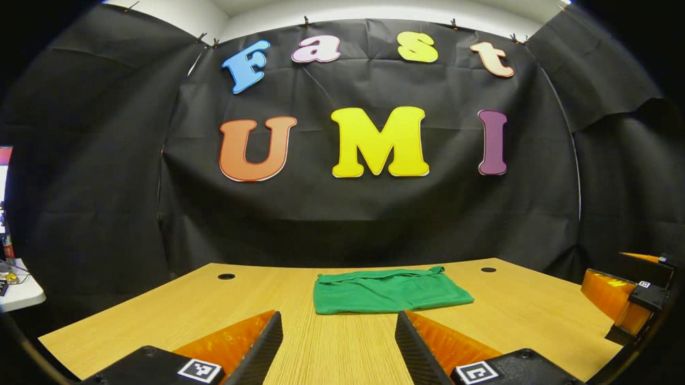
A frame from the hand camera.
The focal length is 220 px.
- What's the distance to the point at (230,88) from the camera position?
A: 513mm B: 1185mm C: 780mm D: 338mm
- C: 780mm
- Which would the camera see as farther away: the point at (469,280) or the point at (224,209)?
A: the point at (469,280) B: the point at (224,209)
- B: the point at (224,209)
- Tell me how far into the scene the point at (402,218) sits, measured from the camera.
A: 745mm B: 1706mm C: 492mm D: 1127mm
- A: 745mm
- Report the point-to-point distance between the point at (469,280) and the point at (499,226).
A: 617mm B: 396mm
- B: 396mm
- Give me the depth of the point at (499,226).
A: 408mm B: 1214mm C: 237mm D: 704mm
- D: 704mm
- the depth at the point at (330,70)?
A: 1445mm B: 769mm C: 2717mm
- B: 769mm
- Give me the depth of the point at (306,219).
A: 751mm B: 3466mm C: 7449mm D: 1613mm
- A: 751mm
